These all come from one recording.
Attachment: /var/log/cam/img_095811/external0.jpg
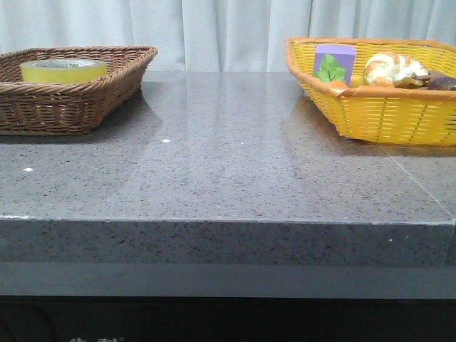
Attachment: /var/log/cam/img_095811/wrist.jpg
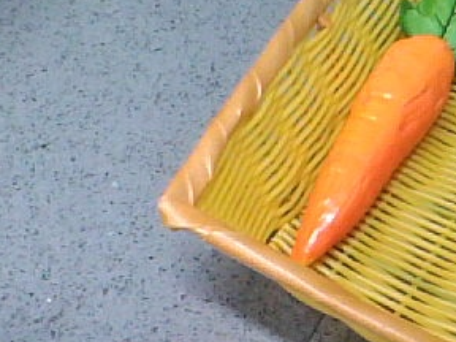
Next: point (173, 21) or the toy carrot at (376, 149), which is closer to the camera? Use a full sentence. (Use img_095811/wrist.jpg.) Comparing point (173, 21) with the toy carrot at (376, 149), the nearer to the camera is the toy carrot at (376, 149).
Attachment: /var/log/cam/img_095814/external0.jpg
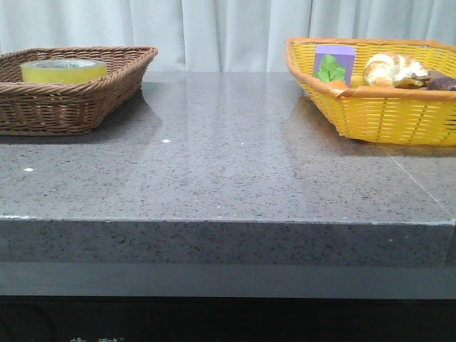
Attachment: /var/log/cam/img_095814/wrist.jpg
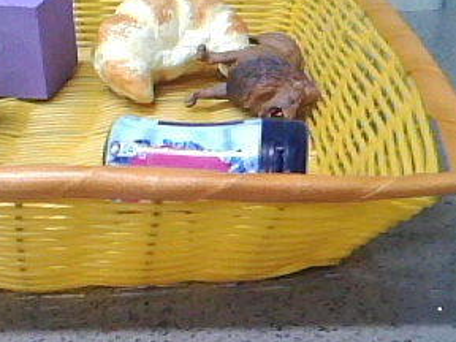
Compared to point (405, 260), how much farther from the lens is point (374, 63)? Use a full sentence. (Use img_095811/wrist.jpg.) The distance from the camera to point (374, 63) exceeds that to point (405, 260) by 5.7 cm.
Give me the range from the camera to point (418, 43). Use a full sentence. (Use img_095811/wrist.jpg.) The camera sees point (418, 43) at a depth of 40.1 cm.
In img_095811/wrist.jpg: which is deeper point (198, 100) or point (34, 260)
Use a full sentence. Out of point (198, 100) and point (34, 260), the one further from the camera is point (198, 100).
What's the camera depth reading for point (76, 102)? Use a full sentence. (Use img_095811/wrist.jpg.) The depth of point (76, 102) is 42.0 cm.
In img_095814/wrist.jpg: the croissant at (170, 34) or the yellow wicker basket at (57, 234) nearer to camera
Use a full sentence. For the croissant at (170, 34) versus the yellow wicker basket at (57, 234), closer to the camera is the yellow wicker basket.
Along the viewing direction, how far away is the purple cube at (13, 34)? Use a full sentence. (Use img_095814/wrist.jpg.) The camera sees the purple cube at (13, 34) at a depth of 46.5 cm.
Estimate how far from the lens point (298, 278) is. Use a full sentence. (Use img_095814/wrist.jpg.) The camera sees point (298, 278) at a depth of 31.1 cm.
